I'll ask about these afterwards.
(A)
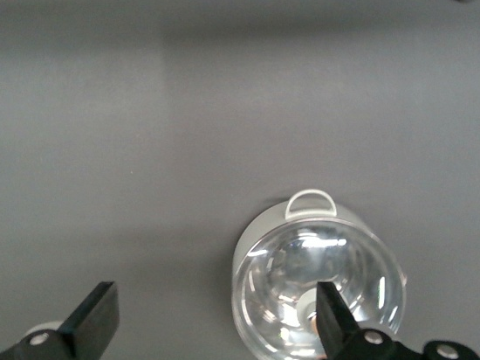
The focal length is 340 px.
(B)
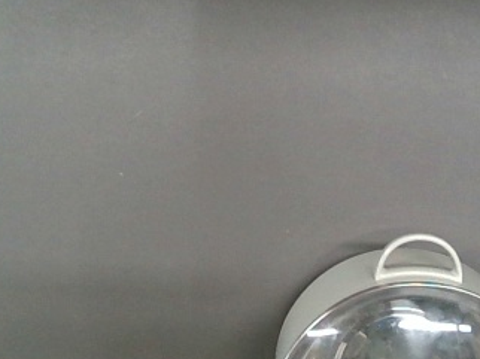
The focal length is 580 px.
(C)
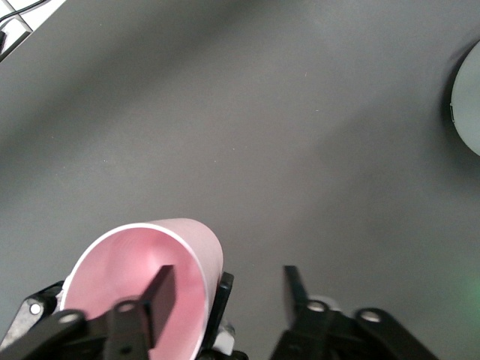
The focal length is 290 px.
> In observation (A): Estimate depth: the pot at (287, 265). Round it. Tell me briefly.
About 58 cm from the camera.
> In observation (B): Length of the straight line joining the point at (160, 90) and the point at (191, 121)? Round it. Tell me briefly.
4 cm
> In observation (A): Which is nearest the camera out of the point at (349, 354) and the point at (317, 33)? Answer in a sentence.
It's the point at (349, 354).
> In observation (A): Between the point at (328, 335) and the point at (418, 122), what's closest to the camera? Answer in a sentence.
The point at (328, 335) sits closer.
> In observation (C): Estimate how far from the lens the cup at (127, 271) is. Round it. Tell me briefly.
Around 21 cm.
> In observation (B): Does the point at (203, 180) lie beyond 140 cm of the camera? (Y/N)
N
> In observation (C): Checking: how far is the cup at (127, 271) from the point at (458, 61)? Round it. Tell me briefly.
Just about 60 cm.
